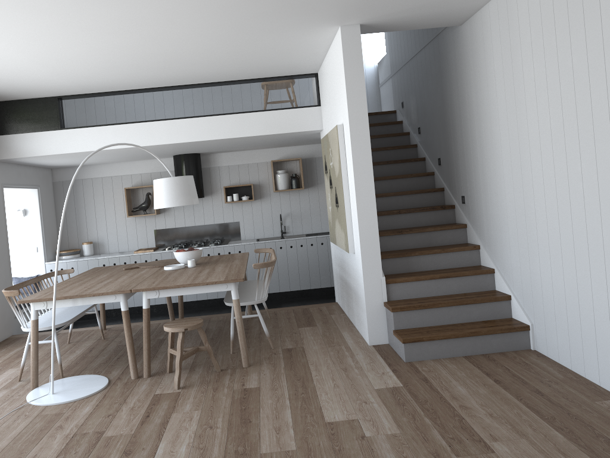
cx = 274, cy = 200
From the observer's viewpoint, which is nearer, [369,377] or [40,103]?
[369,377]

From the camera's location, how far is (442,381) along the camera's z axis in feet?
12.1

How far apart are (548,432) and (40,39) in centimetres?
447

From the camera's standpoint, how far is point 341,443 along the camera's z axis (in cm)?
294

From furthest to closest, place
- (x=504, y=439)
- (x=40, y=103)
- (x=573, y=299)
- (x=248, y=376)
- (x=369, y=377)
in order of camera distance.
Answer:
(x=40, y=103)
(x=248, y=376)
(x=369, y=377)
(x=573, y=299)
(x=504, y=439)

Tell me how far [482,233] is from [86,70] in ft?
13.8

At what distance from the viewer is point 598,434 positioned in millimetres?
2768

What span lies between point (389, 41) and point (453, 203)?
304 centimetres

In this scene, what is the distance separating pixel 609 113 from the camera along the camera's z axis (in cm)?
304

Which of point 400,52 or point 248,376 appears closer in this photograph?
point 248,376

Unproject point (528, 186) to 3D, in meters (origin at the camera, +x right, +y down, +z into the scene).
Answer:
(1.94, -0.11, 4.04)

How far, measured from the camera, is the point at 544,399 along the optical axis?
10.7 feet

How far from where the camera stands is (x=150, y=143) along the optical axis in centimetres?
637

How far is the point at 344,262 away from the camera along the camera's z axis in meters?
5.73

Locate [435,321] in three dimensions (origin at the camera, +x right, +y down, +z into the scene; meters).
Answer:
(1.36, 1.02, 4.44)

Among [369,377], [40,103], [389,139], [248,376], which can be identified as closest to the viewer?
[369,377]

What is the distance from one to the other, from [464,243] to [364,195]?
52.6 inches

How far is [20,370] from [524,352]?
13.9 ft

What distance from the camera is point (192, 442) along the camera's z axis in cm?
312

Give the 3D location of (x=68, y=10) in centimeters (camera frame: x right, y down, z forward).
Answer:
(-145, -134, 371)

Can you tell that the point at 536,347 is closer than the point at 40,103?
Yes

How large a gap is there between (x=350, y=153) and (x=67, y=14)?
2538mm

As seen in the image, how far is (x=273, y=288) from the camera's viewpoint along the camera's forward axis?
25.5ft
